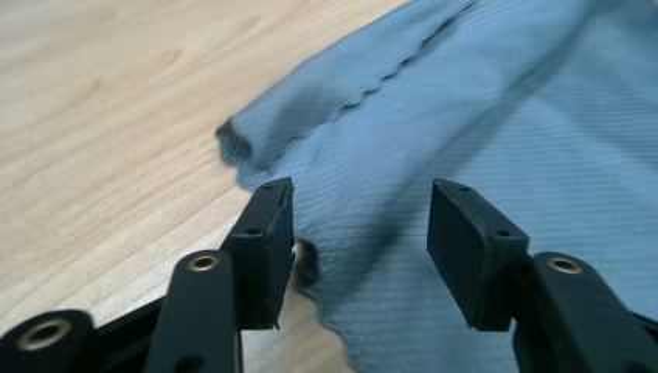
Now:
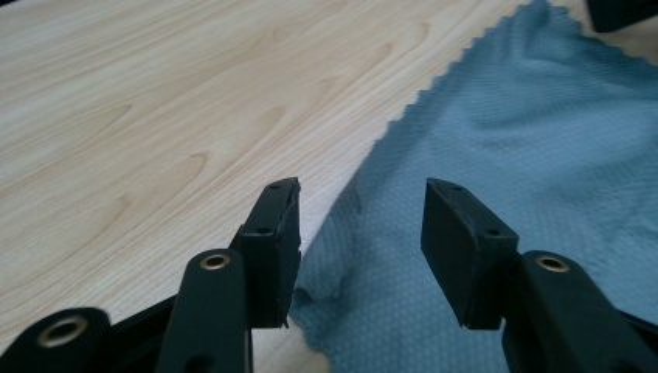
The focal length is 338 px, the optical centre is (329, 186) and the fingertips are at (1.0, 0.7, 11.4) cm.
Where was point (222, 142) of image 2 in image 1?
[196, 43]
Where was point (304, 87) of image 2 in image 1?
[281, 4]
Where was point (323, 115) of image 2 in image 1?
[295, 25]
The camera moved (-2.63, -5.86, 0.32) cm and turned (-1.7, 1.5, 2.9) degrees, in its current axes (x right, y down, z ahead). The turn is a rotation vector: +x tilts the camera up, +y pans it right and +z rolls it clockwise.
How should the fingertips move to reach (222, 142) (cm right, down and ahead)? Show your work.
In image 1: (196, 43)
Lens distortion: small
With the camera's turn undone = (196, 43) rotated by (1.7, -1.5, -2.9) degrees = (176, 37)
Shift in y = 37 − 142 = -105 px
Pixels from centre = 37 − 186 = -149 px
Depth = (focal length × move down − pixels from centre × move ahead) / shift = (338 × (-5.86) − (-149) × 0.32) / (-105) = (-1980.68 − (-47.68)) / (-105) = -1933 / (-105) = 18.4 cm
Right of the camera = (x − centre x) × depth / focal length = (222 − 329) × 18.4 / 338 = -5.8 cm
Down from the camera = (y − centre y) × depth / focal length = (142 − 186) × 18.4 / 338 = -2.4 cm
Offset = (right, down, depth) − fingertips = (-5.8, -2.4, 18.4) − (1.0, 0.7, 11.4) = (-6.8, -3.1, 7.0) cm
Between the fingers? no
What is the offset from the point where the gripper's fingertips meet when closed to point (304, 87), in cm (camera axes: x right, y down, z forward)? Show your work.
In image 1: (281, 4)
Lens distortion: small
With the camera's turn undone = (281, 4) rotated by (1.7, -1.5, -2.9) degrees = (261, -7)
Shift in y = -7 − 87 = -94 px
Pixels from centre = -7 − 186 = -193 px
Depth = (focal length × move down − pixels from centre × move ahead) / shift = (338 × (-5.86) − (-193) × 0.32) / (-94) = (-1980.68 − (-61.76)) / (-94) = -1918.92 / (-94) = 20.4 cm
Right of the camera = (x − centre x) × depth / focal length = (304 − 329) × 20.4 / 338 = -1.5 cm
Down from the camera = (y − centre y) × depth / focal length = (87 − 186) × 20.4 / 338 = -6.0 cm
Offset = (right, down, depth) − fingertips = (-1.5, -6.0, 20.4) − (1.0, 0.7, 11.4) = (-2.5, -6.7, 9.0) cm
Between the fingers? no
